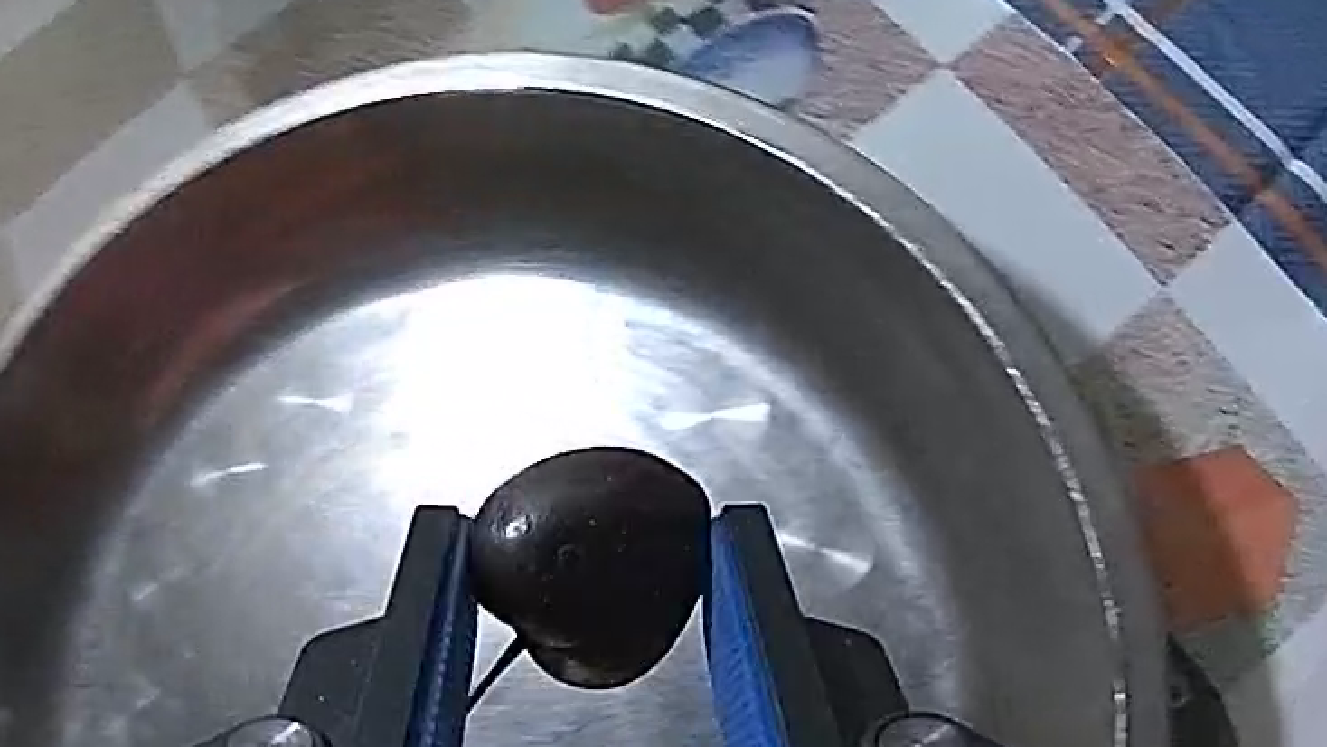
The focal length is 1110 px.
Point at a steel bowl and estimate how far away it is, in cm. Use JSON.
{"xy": [416, 279], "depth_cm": 22.3}
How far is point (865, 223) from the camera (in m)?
0.17
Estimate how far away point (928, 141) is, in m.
0.20
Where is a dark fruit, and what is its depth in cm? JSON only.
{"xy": [586, 557], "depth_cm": 11.3}
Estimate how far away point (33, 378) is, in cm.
21.4
